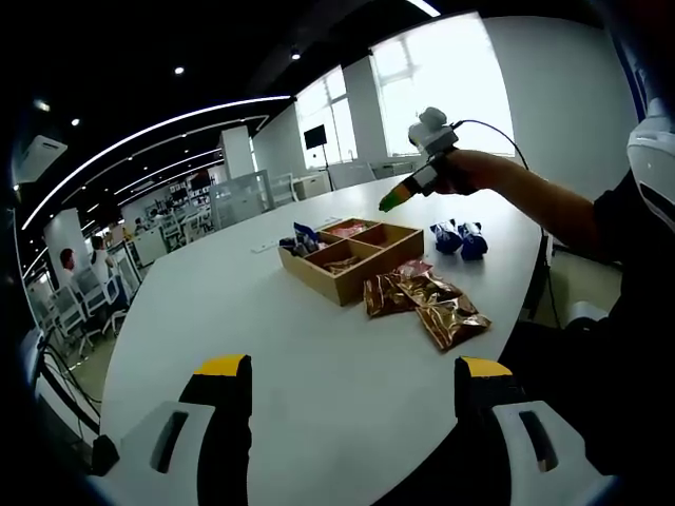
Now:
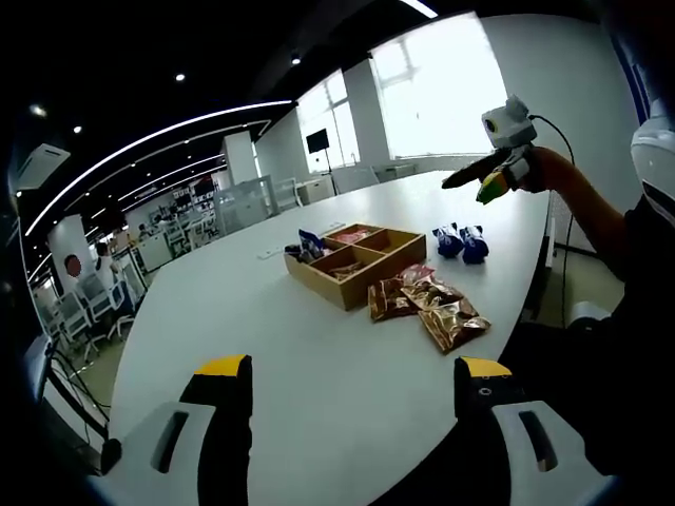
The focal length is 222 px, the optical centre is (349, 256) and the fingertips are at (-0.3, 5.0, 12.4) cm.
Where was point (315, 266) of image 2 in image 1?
[310, 259]
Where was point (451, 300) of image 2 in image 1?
[450, 297]
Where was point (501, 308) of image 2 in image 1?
[501, 306]
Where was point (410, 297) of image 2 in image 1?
[407, 293]
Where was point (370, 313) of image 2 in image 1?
[366, 309]
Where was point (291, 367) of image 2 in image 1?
[285, 363]
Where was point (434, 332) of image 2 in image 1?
[432, 329]
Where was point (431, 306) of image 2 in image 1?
[429, 302]
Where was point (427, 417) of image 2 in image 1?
[426, 416]
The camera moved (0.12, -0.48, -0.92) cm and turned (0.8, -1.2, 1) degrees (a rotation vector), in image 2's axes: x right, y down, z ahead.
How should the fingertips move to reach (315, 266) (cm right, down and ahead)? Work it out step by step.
Same point in image 1: (310, 259)
Lens distortion: small
With the camera's turn undone = (310, 259) rotated by (-0.8, 1.2, -1) degrees = (315, 263)
Parallax in y = 263 - 266 = -3 px, too small to triangulate
Depth ≈ 38.3 cm
Right of the camera = (x - centre x) × depth / focal length = (315 - 349) × 38.3 / 222 = -5.9 cm
Down from the camera = (y - centre y) × depth / focal length = (266 - 256) × 38.3 / 222 = 1.7 cm
From the fingertips = (right, down, depth) - fingertips = (-5.9, 1.7, 38.3) - (-0.3, 5.0, 12.4) = (-5.6, -3.3, 25.9) cm
Between the fingers? no
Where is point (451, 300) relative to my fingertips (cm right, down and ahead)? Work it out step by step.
Same point in image 1: (450, 297)
Lens distortion: small
With the camera's turn undone = (450, 297) rotated by (-0.8, 1.2, -1) degrees = (457, 299)
Parallax in x = 457 - 451 = 6 px, too small to triangulate
Depth ≈ 26.9 cm
Right of the camera ≈ 13.5 cm
Down from the camera ≈ 5.9 cm
From the fingertips = (right, down, depth) - fingertips = (13.5, 5.9, 26.9) - (-0.3, 5.0, 12.4) = (13.8, 0.9, 14.5) cm
Between the fingers? no
